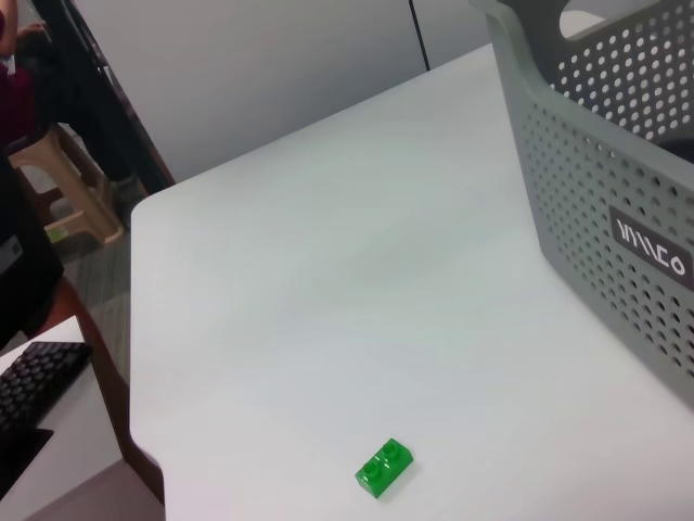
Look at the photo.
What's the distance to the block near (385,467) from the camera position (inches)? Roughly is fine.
15

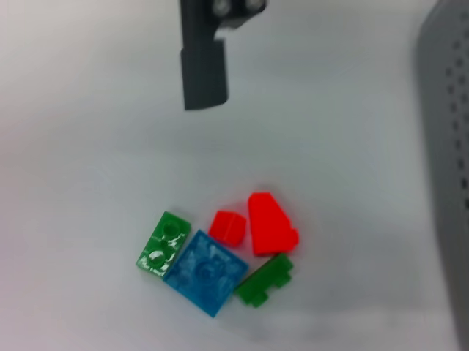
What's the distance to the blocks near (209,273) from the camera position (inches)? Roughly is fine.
9

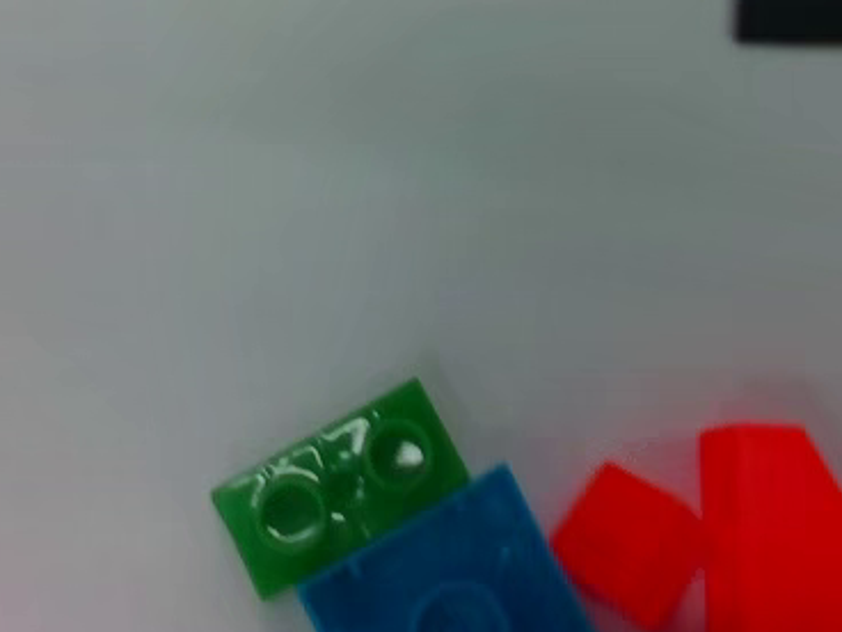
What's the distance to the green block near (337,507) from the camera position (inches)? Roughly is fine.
7

